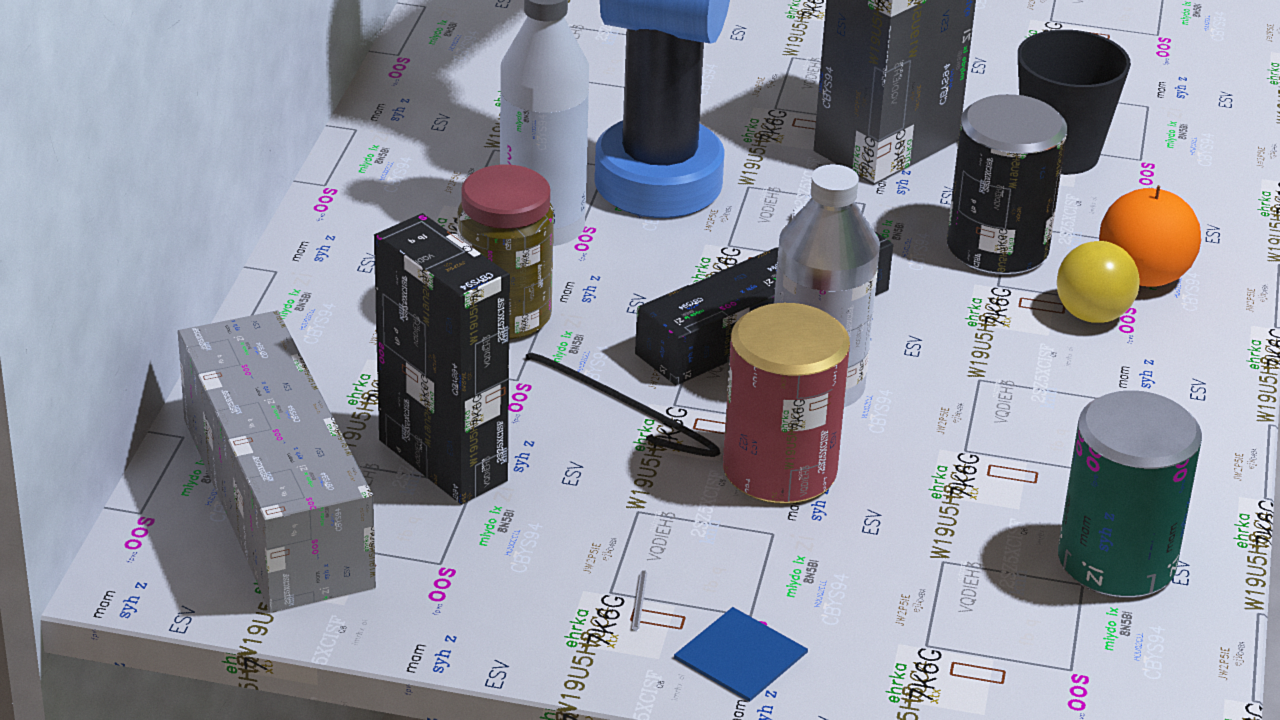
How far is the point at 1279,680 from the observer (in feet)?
9.009

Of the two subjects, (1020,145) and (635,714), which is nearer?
(635,714)

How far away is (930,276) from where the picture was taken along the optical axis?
6.633 ft

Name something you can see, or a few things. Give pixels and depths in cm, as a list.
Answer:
- ball [1097,281]: 194.6 cm
- can [785,402]: 175.9 cm

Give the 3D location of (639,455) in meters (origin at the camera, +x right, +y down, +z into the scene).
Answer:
(0.000, 0.062, 1.847)

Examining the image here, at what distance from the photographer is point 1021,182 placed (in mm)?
1975

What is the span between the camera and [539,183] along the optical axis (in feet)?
6.251

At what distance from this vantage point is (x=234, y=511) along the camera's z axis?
5.759 feet

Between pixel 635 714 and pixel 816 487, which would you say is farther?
pixel 816 487

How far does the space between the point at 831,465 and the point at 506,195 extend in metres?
0.287

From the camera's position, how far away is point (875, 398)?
1.905m

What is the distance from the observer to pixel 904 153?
2123 mm

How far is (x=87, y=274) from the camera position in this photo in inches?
66.60

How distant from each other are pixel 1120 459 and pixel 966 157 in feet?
1.195

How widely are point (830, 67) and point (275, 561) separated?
25.05 inches

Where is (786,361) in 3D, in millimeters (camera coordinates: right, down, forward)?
(90, 1, 1749)

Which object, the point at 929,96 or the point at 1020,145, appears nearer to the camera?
the point at 1020,145

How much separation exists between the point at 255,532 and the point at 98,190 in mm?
223
